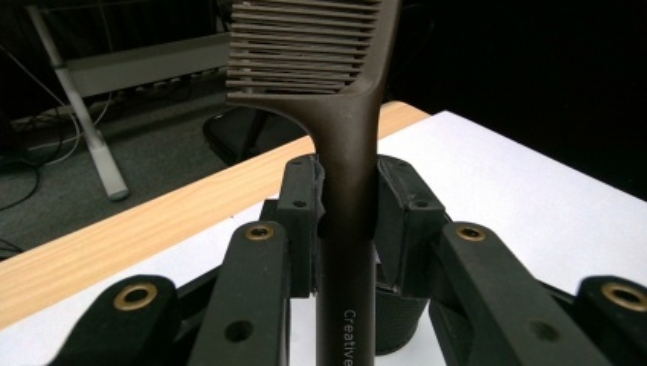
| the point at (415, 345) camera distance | 10.1 inches |
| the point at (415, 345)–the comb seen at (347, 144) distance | 8.7 inches |
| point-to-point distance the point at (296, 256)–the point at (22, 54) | 70.9 inches |
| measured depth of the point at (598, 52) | 31.9 inches |
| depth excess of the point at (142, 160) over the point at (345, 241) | 53.1 inches |
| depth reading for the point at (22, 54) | 51.7 inches |
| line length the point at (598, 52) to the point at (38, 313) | 44.9 inches |
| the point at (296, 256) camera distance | 3.1 inches |
